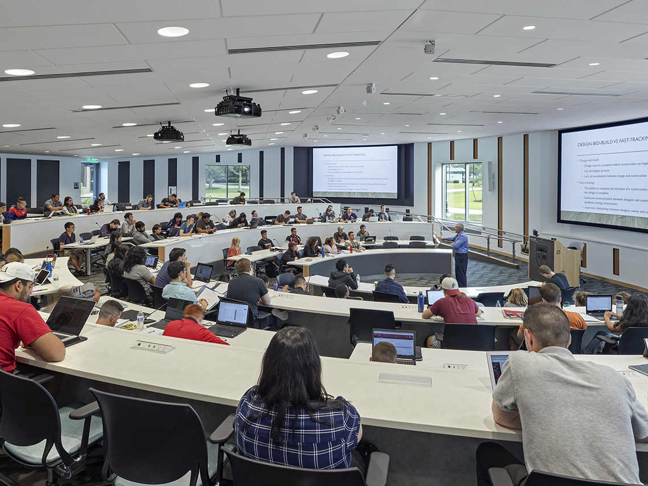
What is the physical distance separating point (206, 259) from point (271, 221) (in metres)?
3.99

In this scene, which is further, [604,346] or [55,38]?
[604,346]

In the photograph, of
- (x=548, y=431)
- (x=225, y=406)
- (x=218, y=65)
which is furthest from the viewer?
(x=218, y=65)

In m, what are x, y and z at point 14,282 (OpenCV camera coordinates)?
(-1.91, 0.25, 2.96)

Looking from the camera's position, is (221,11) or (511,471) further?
(221,11)

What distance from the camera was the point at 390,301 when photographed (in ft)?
20.3

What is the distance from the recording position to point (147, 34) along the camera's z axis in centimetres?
392

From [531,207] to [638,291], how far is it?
4311mm

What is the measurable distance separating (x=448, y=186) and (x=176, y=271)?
1430 cm

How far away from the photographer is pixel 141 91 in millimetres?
6422

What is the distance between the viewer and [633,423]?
6.18 ft

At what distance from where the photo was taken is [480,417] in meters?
2.16

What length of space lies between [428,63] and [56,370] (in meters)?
5.12

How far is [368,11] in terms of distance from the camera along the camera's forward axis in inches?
152

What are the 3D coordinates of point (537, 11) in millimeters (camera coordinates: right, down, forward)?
(1751, -1901, 3992)

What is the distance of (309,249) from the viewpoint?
34.8ft

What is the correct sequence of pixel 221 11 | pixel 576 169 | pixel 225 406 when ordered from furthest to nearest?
pixel 576 169 > pixel 221 11 > pixel 225 406

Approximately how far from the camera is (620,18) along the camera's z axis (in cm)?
419

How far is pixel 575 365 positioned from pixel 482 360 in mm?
1517

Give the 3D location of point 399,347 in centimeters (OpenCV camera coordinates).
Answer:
(52, 73, 336)

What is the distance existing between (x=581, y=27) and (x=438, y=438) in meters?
3.96

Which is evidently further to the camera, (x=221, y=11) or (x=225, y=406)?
(x=221, y=11)

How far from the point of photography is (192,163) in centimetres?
2077
